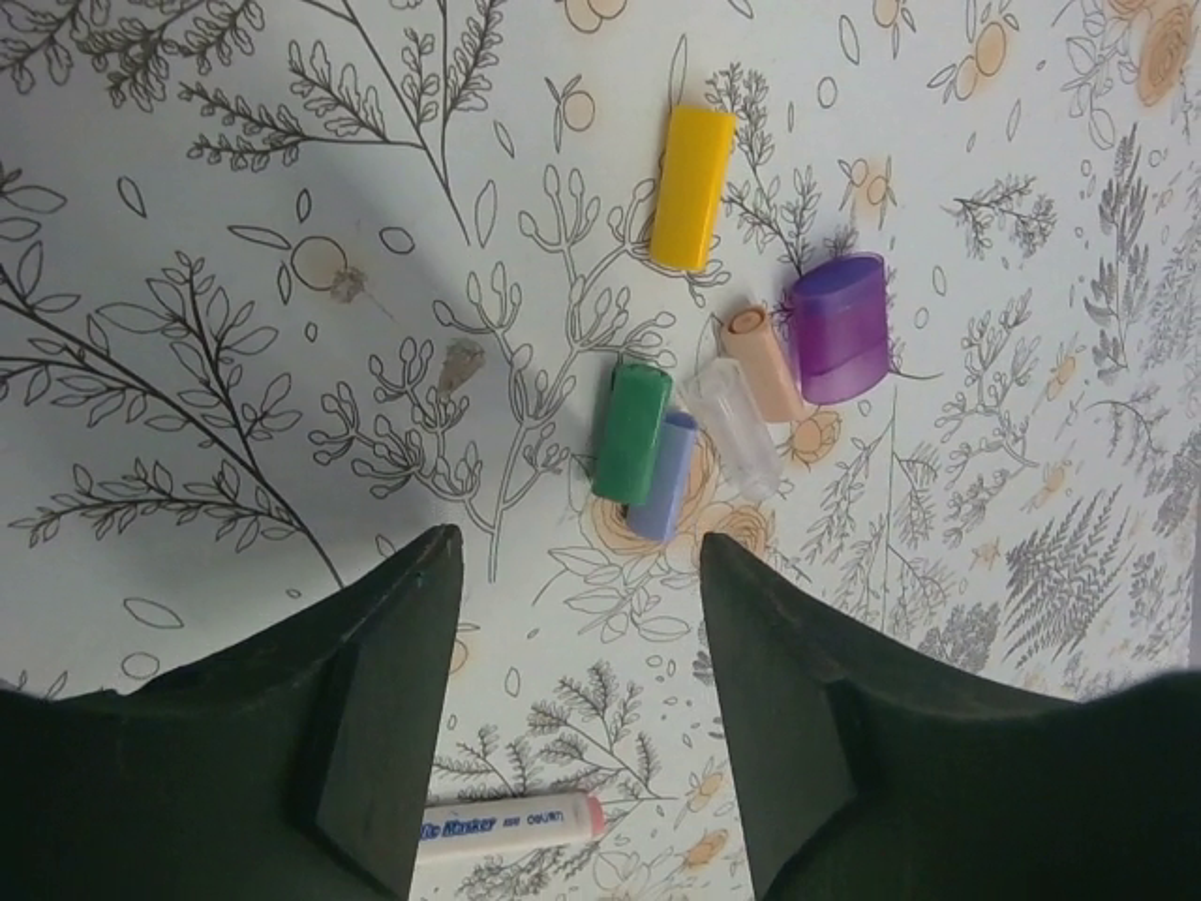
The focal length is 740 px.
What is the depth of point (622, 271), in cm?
15.4
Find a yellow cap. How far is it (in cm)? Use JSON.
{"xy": [699, 132], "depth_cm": 14.0}
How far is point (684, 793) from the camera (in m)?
0.255
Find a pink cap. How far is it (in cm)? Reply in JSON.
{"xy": [593, 802], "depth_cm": 21.9}
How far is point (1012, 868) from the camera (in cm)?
4.8
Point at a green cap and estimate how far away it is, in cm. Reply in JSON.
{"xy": [640, 393], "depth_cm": 15.8}
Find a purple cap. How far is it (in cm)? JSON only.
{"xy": [839, 305], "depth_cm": 17.5}
